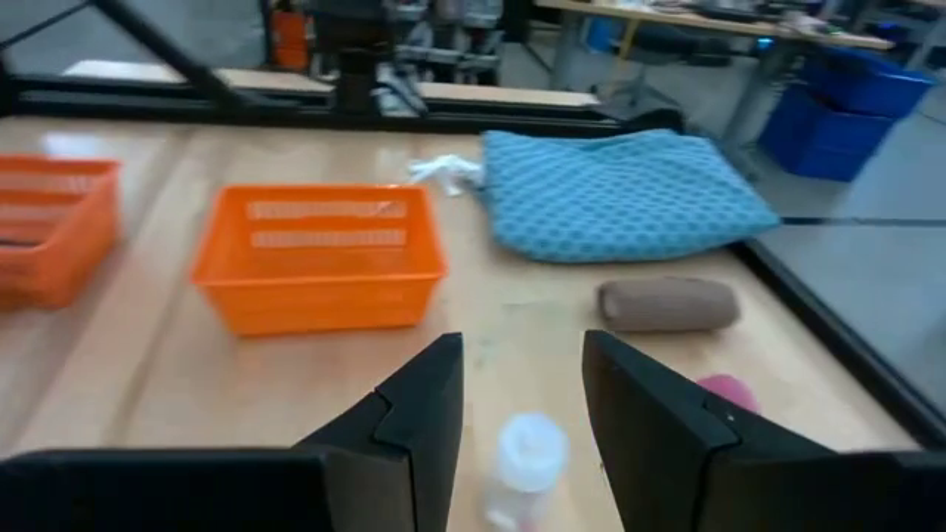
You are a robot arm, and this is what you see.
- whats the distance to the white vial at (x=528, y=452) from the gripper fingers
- The white vial at (x=528, y=452) is 0.119m away.
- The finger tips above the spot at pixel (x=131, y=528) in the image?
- Yes.
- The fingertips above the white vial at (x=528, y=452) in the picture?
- Yes.
